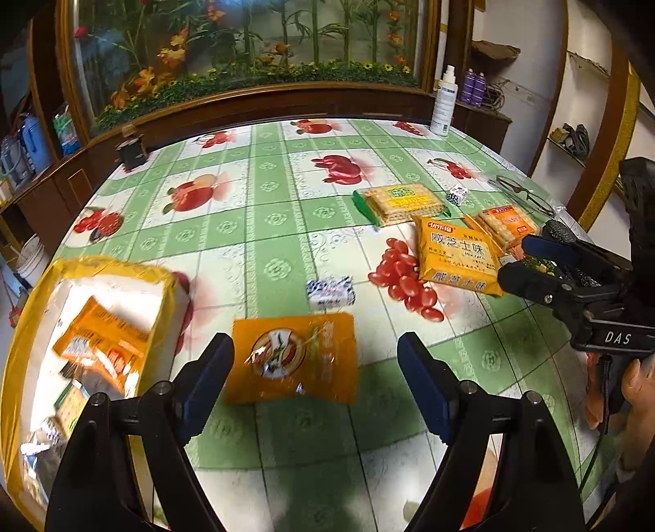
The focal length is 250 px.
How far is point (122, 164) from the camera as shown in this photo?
1.311ft

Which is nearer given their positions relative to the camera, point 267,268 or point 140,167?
point 267,268

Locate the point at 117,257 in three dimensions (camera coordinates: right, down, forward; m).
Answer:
(-0.230, -0.013, 0.227)

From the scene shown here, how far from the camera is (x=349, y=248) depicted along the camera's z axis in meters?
0.230

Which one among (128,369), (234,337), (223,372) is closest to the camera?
(223,372)

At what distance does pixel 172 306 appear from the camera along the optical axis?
6.24 inches

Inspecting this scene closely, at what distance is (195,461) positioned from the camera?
0.114 meters

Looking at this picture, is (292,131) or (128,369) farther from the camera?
(292,131)

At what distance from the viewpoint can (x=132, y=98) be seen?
0.734 metres

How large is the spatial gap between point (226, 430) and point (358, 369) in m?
0.098

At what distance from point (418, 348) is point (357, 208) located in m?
0.197

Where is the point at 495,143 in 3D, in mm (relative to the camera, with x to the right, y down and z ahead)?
(1123, -776, 1123)

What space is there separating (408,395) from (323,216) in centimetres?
19.0

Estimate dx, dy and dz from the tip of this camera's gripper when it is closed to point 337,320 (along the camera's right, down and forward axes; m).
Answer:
(0.016, 0.002, 0.042)

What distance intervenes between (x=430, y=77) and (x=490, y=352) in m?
1.415

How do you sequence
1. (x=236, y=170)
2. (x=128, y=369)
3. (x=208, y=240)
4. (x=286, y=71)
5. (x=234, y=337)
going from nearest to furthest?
(x=128, y=369) → (x=234, y=337) → (x=208, y=240) → (x=236, y=170) → (x=286, y=71)

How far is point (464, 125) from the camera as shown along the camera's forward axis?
40.83 inches

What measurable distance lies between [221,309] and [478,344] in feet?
0.688

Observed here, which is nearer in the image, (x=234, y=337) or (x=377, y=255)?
(x=234, y=337)

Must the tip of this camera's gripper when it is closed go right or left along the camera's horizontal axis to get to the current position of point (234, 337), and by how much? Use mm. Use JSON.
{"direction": "left", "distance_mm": 58}

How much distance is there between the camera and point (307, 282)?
20.7 centimetres

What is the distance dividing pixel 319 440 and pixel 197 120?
1215 millimetres

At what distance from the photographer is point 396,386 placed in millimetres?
151

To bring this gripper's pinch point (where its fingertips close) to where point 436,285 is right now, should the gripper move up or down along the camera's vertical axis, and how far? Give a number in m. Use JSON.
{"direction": "up", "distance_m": 0.020}

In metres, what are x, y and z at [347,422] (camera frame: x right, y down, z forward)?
(0.021, 0.097, 0.137)

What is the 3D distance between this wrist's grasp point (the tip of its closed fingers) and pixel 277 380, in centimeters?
4.5

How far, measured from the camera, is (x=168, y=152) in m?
0.410
